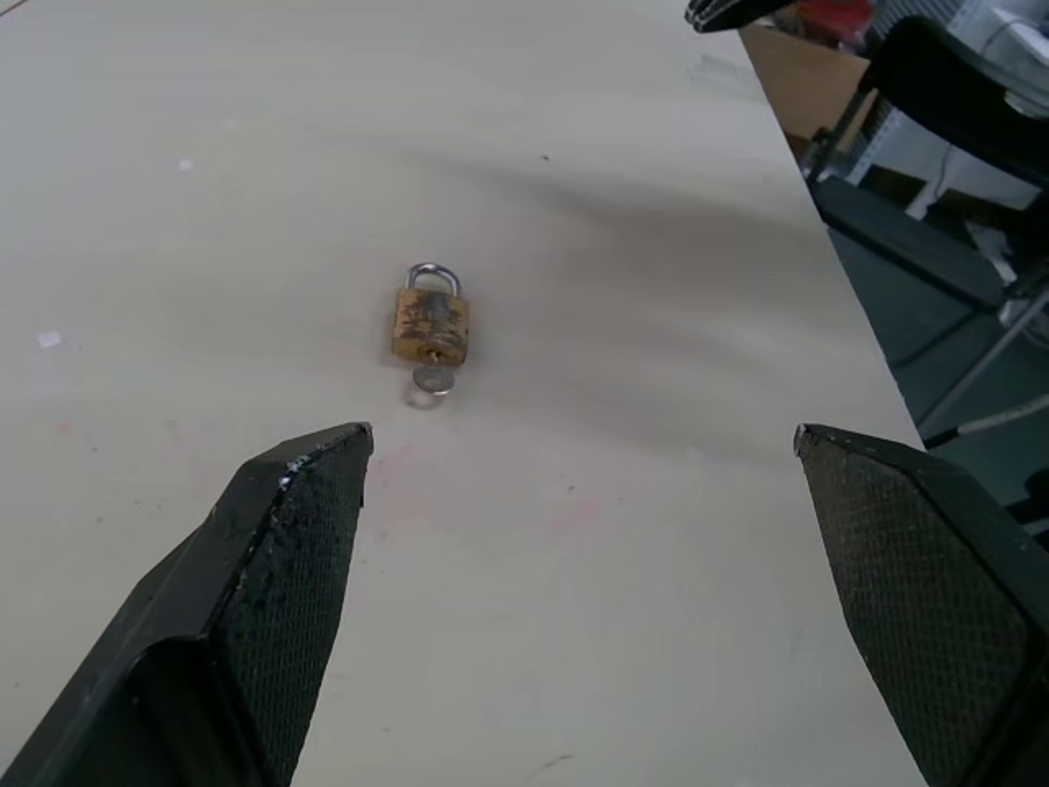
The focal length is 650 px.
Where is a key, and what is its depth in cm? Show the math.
Pixel: (431, 382)
Edge pixels: (413, 380), (454, 380)
Span in pixels = 454 - 413 = 41 px
True span ≈ 1.2 cm
Depth = focal length × true span / span in pixels = 650 × 1.2 / 41 = 19.0 cm
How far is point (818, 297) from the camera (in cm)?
27.2
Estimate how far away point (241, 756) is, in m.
0.062
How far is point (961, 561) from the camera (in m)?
0.065
